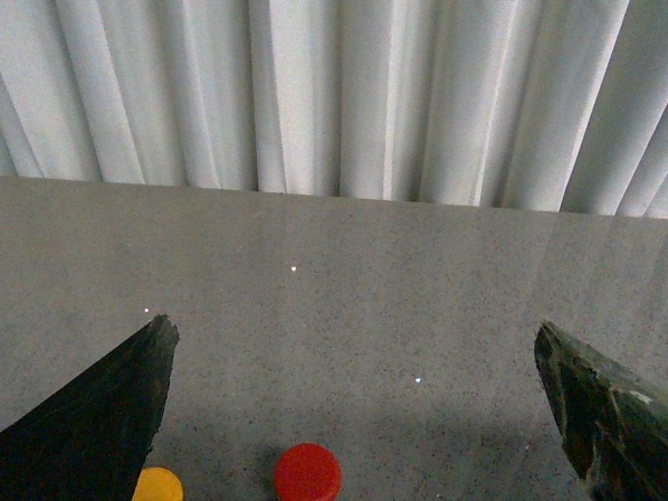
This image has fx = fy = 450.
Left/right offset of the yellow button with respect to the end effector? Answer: Left by 9.3cm
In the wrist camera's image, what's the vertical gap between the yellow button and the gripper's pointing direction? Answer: Down by 17.0cm
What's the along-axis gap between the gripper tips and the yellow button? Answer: 6.6cm
